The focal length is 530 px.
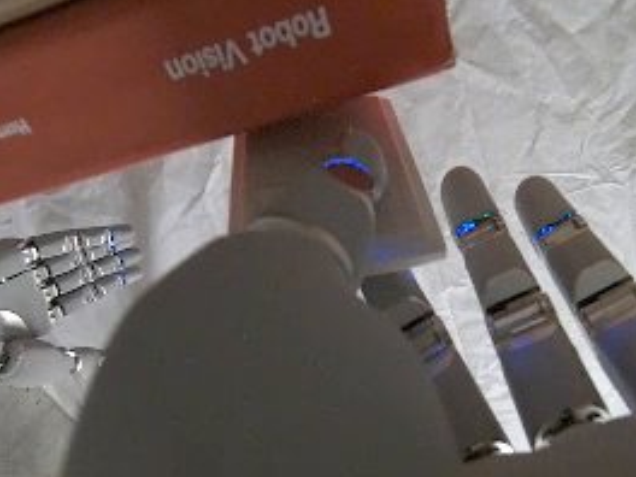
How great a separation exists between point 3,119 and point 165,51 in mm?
51

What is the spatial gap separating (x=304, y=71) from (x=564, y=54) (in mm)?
755

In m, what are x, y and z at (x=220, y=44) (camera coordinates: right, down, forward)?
(-0.024, -0.044, 0.148)

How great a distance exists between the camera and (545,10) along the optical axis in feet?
2.531

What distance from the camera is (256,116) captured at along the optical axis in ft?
0.511

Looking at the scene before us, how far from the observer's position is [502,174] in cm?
84.5

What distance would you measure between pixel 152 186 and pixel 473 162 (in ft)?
1.749

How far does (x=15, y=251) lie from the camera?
1.863 feet

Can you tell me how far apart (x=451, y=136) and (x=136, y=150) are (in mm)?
739

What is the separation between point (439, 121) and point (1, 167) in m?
0.742

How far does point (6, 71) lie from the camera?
0.158 metres

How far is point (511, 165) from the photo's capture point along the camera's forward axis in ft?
2.753

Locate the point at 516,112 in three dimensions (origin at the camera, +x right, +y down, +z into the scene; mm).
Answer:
(304, -173, 815)

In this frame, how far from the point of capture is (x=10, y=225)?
103.2 cm

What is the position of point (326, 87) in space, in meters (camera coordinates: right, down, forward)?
(0.003, -0.036, 0.150)

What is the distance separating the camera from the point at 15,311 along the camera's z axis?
559mm

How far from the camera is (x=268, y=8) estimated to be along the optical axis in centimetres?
14.3

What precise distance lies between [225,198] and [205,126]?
79.8 centimetres
